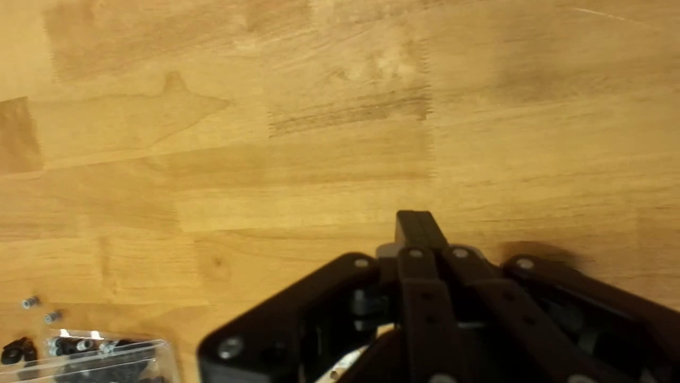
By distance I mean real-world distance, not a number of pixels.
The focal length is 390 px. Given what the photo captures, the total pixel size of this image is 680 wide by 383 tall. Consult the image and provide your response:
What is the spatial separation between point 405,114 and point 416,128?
0.01 metres

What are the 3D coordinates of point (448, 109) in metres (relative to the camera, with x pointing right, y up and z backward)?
(0.081, 0.062, -0.291)

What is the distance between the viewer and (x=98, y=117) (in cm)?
38.6

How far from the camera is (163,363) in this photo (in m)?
0.42

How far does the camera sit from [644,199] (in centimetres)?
26.6

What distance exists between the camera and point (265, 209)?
13.82 inches

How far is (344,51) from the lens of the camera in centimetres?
30.5

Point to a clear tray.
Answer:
[169,363]

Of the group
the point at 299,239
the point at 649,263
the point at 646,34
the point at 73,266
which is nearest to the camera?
the point at 646,34

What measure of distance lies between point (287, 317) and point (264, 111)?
264 millimetres

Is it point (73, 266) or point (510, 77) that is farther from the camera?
point (73, 266)

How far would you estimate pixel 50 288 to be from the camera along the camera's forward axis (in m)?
0.46

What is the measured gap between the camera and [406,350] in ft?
0.26

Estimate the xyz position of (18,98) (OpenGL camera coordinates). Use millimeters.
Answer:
(-341, 100, -413)

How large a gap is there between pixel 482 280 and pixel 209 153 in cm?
30.2

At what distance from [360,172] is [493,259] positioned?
4.87 inches

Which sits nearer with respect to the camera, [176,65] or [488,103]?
[488,103]

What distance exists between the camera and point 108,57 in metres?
0.37
